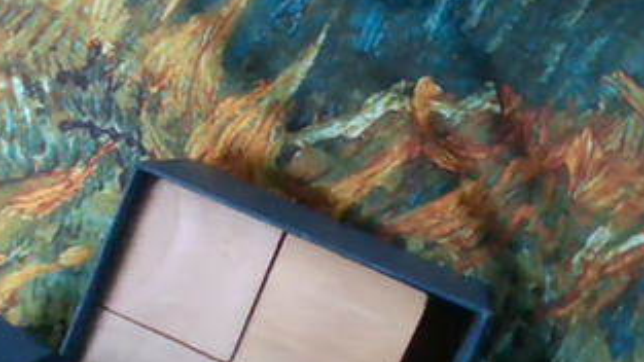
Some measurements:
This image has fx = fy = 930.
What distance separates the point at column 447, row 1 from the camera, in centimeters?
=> That's 41 cm.
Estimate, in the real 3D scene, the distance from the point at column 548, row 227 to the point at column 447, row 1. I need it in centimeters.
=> Approximately 11 cm.
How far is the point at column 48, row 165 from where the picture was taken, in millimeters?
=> I'd say 438 mm.
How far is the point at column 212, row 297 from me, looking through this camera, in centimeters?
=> Roughly 37 cm.
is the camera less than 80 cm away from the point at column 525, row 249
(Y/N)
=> Y
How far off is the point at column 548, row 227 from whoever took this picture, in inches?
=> It's about 16 in away.
